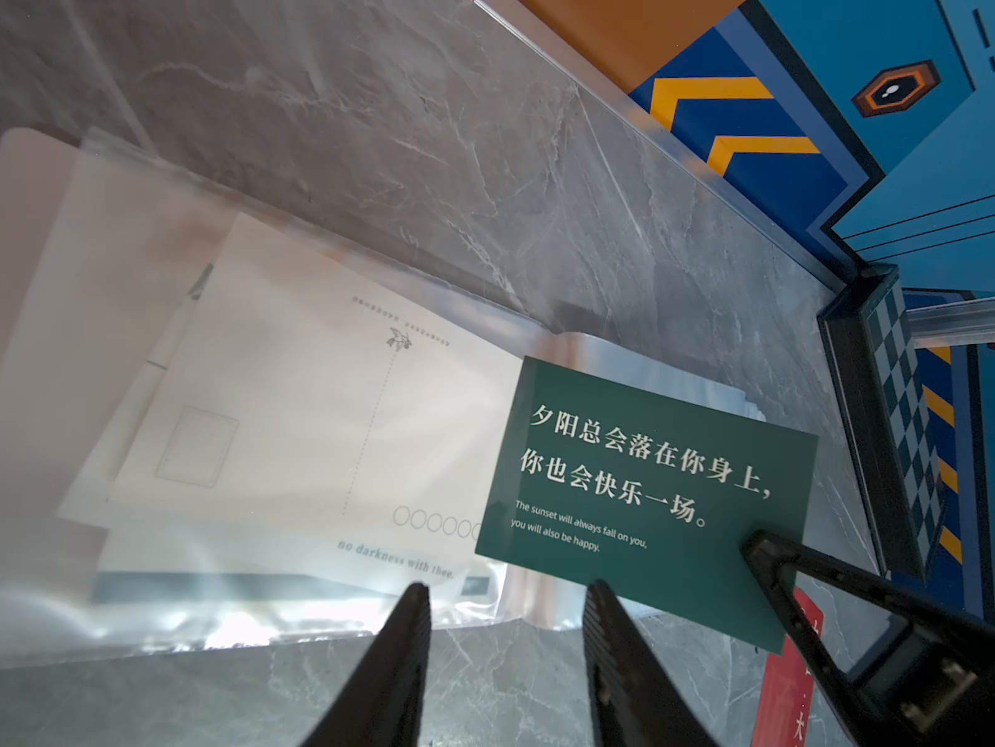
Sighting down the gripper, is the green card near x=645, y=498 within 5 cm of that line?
Nope.
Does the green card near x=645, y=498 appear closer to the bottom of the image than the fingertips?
Nope.
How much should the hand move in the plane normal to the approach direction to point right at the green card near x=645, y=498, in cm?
Right: 6.4 cm, down: 5.5 cm.
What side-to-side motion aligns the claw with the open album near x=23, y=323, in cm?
Left: 15.0 cm.
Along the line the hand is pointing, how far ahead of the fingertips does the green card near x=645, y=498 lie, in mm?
90 mm.
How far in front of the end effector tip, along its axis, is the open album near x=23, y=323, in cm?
5.8 cm.
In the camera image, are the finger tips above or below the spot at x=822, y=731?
Above.
